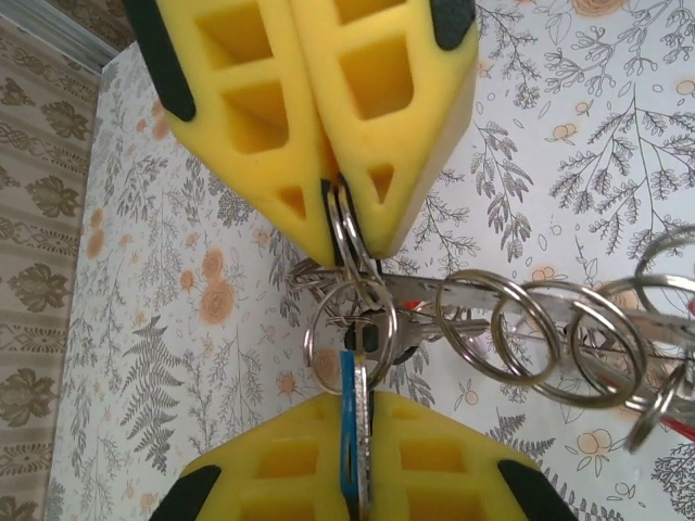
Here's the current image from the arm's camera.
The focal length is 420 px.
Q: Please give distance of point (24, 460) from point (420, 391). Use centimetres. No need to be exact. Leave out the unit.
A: 51
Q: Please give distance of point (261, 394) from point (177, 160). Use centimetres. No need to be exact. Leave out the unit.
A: 31
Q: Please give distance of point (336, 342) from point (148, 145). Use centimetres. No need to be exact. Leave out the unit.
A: 41
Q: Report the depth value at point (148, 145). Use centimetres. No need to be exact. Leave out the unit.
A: 56
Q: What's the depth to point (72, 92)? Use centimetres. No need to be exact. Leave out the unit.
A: 69
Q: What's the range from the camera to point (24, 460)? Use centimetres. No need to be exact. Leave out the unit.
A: 50
